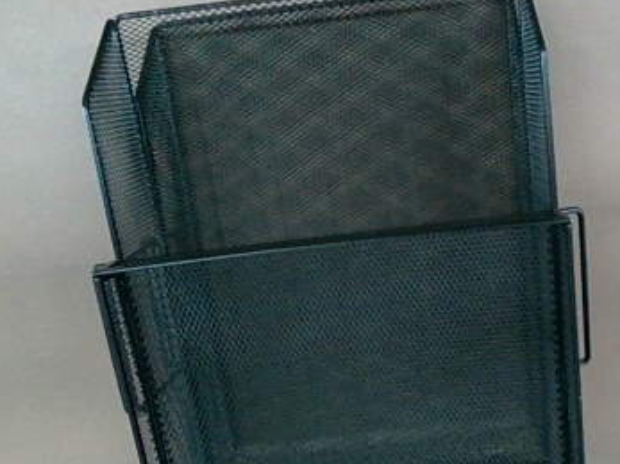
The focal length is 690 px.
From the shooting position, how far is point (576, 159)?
1.557ft

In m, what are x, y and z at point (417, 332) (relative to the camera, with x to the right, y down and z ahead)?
(0.081, 0.076, 0.513)

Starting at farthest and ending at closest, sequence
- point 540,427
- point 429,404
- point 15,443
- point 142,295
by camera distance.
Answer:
point 15,443 > point 429,404 > point 540,427 > point 142,295

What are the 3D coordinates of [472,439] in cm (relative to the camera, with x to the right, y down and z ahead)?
(12.7, 16.3, 52.3)

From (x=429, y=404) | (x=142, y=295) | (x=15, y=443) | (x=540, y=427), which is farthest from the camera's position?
(x=15, y=443)

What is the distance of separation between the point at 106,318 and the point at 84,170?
0.572ft

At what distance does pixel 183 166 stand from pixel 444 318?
219 mm

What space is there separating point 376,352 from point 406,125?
6.72 inches

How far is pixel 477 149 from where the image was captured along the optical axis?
19.00 inches

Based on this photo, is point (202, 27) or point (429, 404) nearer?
point (202, 27)

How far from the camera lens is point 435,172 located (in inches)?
19.28

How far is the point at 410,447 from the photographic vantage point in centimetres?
52.9

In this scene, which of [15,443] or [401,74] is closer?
[401,74]

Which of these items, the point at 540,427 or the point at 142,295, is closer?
the point at 142,295

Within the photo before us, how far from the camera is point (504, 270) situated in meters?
0.495

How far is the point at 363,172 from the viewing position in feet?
1.628

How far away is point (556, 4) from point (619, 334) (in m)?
0.245

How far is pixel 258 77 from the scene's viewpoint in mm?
491

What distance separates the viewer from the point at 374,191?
0.498 metres

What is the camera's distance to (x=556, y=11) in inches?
17.98

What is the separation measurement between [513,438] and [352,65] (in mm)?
305

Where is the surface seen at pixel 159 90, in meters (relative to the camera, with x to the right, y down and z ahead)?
(-0.098, -0.095, 0.483)

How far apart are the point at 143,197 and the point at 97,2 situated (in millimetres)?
155
